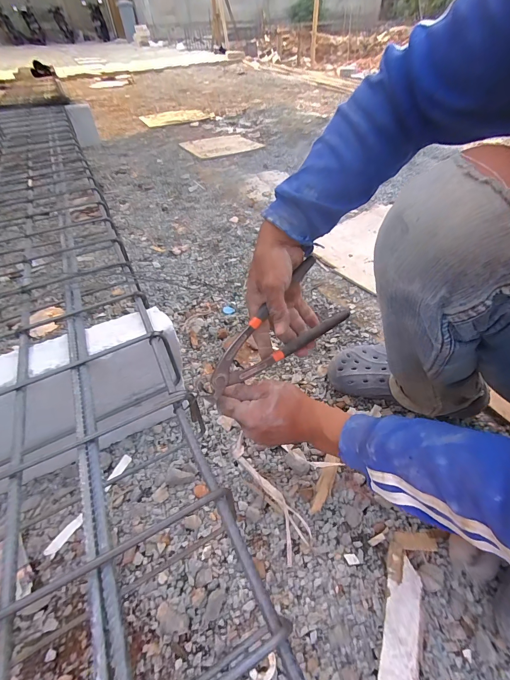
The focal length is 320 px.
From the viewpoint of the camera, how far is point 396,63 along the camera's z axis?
29.0 cm

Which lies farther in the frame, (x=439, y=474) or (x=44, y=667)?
(x=44, y=667)

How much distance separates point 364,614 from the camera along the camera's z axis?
15.23 inches

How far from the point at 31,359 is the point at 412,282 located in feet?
1.544

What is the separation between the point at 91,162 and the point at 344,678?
2.087 metres

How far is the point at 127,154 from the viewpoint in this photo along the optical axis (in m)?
1.824

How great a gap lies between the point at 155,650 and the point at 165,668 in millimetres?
20

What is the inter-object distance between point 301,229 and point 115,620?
390mm

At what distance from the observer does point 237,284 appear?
0.919 meters

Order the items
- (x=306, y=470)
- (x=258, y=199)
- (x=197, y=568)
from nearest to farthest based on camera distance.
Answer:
(x=197, y=568)
(x=306, y=470)
(x=258, y=199)

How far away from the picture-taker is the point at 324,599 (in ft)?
1.317

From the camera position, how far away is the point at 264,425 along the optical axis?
0.370 m

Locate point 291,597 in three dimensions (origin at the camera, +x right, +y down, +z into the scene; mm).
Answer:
(47, 324, 407)

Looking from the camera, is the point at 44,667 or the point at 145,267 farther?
the point at 145,267

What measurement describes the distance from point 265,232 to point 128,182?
1.411 meters

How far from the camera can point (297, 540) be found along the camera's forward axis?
45.3 cm

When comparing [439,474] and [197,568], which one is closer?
[439,474]

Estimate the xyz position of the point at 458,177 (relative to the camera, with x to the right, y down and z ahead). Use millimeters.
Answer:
(137, -109, 208)

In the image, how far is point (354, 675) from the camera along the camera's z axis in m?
0.351

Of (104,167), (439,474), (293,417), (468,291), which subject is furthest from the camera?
(104,167)

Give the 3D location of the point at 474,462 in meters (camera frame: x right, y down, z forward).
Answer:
(0.173, 0.096, 0.246)

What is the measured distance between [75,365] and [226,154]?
1737mm

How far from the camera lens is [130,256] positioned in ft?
3.438
